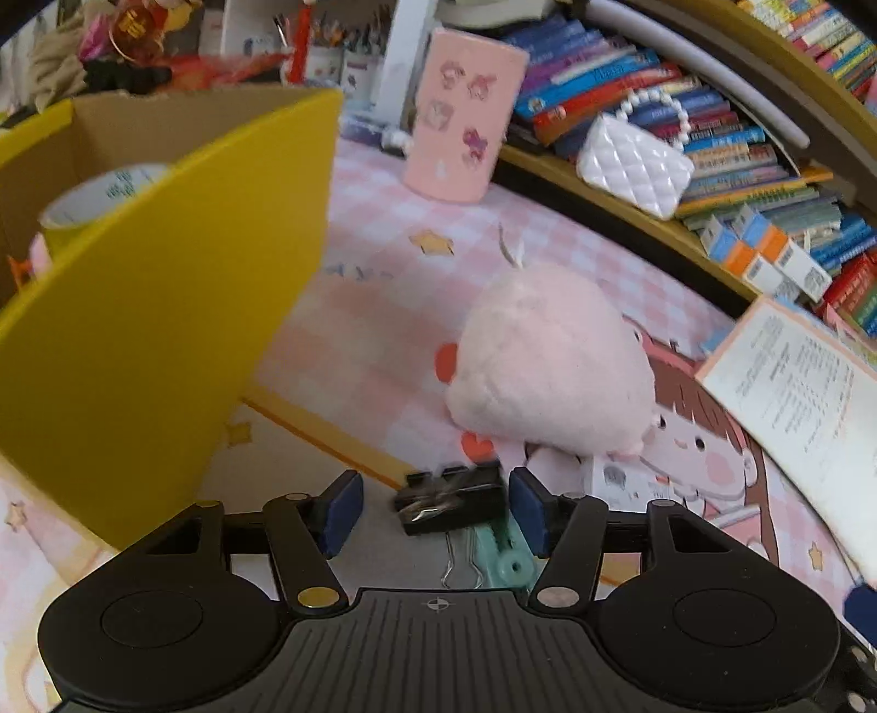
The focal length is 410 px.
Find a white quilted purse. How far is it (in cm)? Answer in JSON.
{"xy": [632, 165], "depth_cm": 36.4}
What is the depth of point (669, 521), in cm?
8.2
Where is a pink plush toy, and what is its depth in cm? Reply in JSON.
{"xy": [547, 373], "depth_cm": 14.4}
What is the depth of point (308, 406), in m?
0.187
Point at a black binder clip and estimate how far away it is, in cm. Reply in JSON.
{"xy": [449, 502], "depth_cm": 14.8}
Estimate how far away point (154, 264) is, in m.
0.086
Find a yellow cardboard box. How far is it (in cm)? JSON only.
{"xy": [154, 329], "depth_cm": 9.4}
